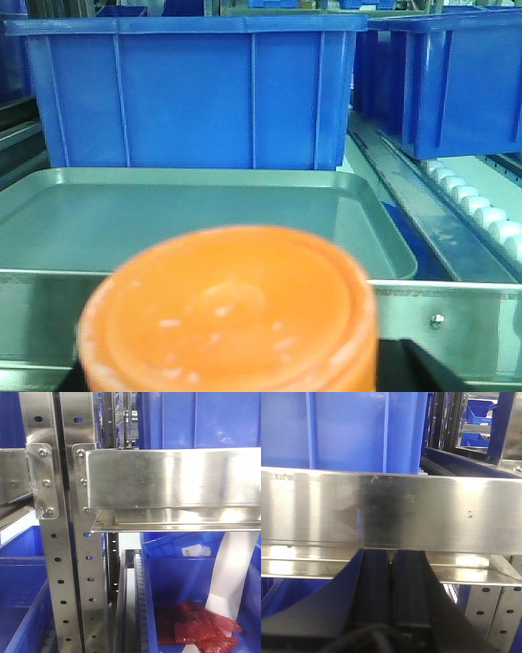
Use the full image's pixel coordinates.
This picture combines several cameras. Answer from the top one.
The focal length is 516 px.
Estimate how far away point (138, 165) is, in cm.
57.9
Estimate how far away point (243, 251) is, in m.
0.093
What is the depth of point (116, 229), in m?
0.453
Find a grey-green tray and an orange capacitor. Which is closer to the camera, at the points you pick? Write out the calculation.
Grey-green tray: pixel (161, 215), depth ≈ 48.4 cm
Orange capacitor: pixel (227, 357), depth ≈ 7.3 cm
Comparison: 7.3 < 48.4
Closer: orange capacitor
